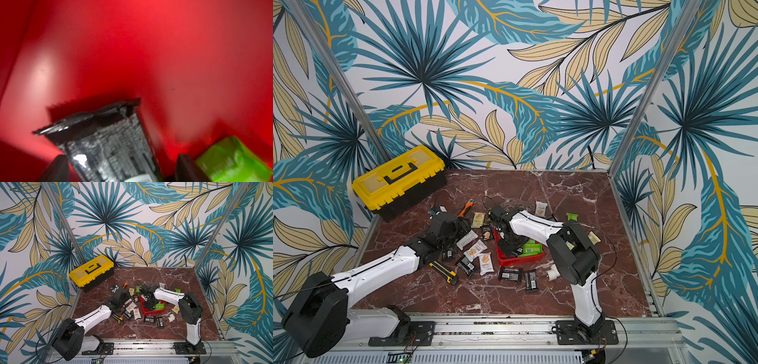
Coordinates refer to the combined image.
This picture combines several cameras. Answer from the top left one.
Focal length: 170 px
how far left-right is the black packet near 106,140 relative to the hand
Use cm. left: 0.8
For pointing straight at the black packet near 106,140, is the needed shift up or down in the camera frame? up
